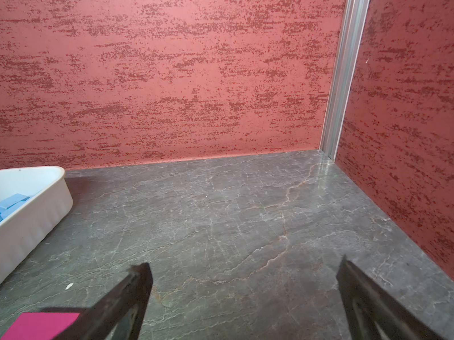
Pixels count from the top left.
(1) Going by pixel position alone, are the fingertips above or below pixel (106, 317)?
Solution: above
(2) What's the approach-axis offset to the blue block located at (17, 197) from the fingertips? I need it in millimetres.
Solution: 194 mm
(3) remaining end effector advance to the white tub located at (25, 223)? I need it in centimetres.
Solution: 12.2 cm
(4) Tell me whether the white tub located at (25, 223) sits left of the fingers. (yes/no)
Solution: yes
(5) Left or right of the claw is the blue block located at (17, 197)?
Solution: left
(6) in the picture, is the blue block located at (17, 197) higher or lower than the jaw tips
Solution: higher
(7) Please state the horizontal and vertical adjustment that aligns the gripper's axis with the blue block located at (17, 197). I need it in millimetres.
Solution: left 373 mm, down 96 mm
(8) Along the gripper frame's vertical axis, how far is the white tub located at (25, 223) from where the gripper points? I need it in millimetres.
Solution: down 82 mm
